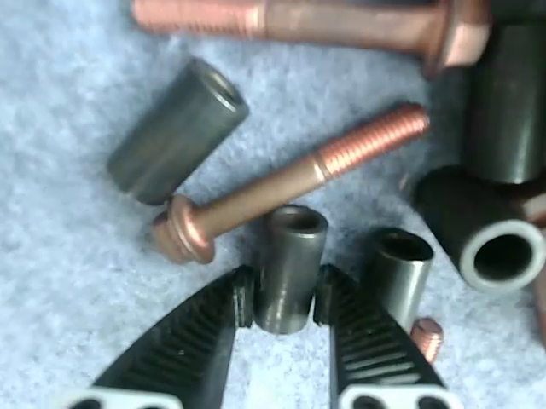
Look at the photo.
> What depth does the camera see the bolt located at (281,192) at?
Around 3.8in
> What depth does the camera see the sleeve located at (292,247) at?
Around 3.8in
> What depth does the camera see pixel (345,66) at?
Around 3.6in
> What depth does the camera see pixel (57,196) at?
Around 4.3in
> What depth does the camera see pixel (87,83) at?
Around 3.8in
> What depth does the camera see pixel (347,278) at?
Around 4.3in
